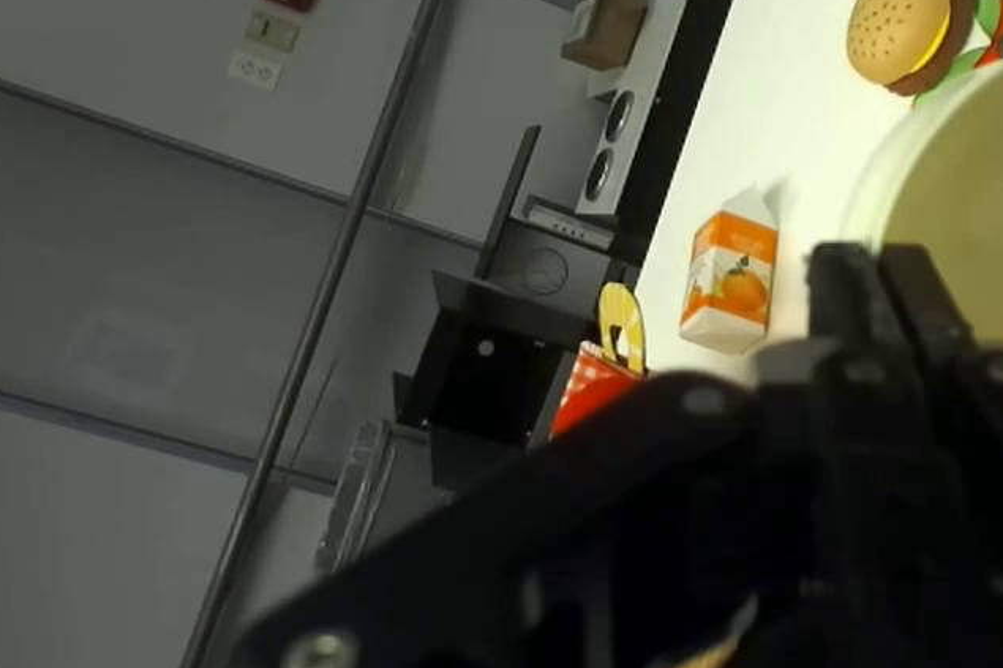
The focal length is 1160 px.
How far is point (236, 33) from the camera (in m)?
2.668
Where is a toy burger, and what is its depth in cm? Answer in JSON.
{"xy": [912, 22], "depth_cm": 53.2}
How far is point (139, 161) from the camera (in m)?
2.677
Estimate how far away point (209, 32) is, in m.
2.650
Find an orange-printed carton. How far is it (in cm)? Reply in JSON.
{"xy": [732, 278], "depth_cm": 69.0}
